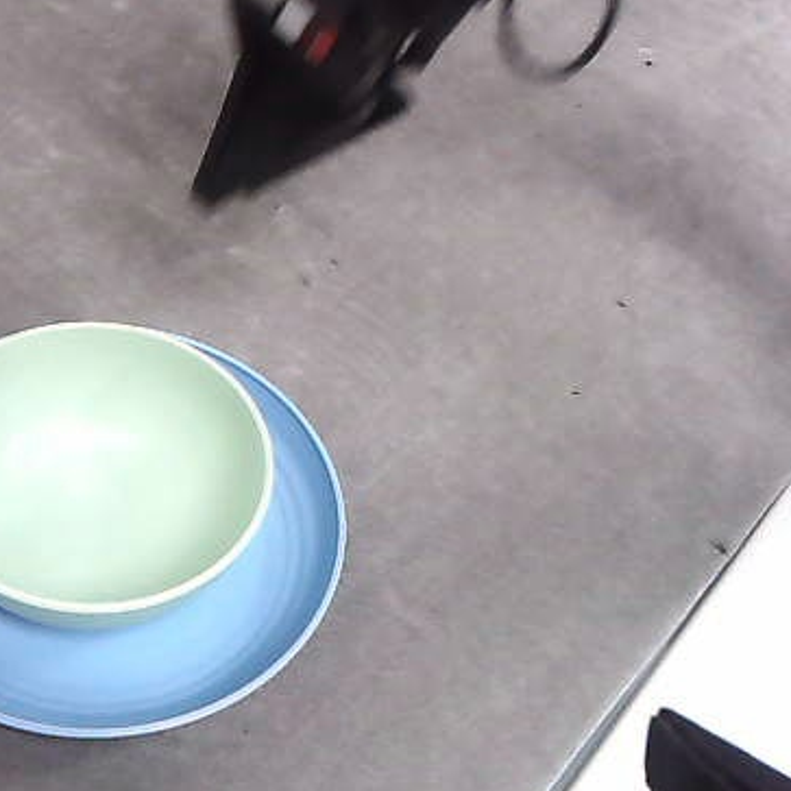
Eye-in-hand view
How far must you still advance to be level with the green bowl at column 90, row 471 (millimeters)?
Something like 305 mm.

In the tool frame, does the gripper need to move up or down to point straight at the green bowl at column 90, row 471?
It's down.

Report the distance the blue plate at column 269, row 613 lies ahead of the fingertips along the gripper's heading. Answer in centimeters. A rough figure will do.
Approx. 26 cm.

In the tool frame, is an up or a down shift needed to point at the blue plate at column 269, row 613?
You'd move down.

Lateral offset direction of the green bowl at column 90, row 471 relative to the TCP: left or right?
Left, that's it.

